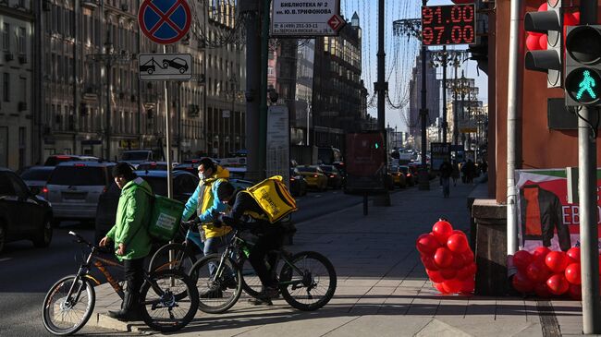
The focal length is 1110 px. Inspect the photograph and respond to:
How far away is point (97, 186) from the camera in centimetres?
2648

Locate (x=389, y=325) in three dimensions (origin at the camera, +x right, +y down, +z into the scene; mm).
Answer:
(849, 1495, 10555)

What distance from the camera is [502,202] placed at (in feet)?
42.0

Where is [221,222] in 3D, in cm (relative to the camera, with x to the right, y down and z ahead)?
(-83, 57, 1167)

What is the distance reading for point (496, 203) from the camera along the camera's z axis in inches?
508

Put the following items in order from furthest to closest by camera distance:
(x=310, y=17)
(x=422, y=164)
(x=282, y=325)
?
(x=422, y=164) > (x=310, y=17) > (x=282, y=325)

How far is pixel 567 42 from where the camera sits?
29.8 feet

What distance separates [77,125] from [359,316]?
2561 inches

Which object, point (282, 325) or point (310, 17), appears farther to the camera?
point (310, 17)

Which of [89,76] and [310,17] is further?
[89,76]

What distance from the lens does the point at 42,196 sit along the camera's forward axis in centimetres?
2755

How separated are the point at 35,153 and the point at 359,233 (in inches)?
1833

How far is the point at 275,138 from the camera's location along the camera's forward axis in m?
20.5

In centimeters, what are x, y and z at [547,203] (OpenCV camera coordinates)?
(282, 40, 1265)

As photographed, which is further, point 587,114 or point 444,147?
point 444,147

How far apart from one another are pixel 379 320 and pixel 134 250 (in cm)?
247

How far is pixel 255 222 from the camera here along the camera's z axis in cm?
1147

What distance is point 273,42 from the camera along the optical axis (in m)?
31.6

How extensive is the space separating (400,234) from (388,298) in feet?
35.8

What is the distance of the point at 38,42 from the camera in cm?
6769

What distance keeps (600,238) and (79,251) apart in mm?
10422

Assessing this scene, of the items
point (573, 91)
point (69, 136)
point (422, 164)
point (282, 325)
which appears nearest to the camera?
point (573, 91)

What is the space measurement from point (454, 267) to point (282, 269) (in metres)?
2.07
